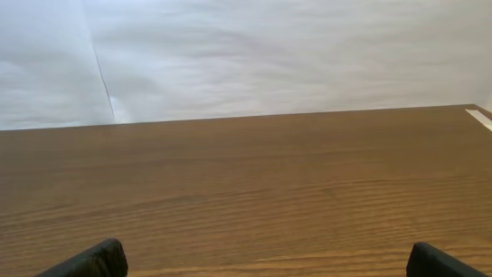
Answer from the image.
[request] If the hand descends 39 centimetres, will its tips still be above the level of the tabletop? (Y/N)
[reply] N
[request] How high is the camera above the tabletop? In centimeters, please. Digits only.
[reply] 25.3
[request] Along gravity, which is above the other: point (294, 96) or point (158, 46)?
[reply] point (158, 46)
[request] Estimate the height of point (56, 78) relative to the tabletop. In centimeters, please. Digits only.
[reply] 9.9
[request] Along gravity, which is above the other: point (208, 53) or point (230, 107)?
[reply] point (208, 53)
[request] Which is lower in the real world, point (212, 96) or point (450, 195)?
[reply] point (450, 195)
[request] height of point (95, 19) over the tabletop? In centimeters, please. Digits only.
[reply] 19.5
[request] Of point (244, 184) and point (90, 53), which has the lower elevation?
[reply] point (244, 184)
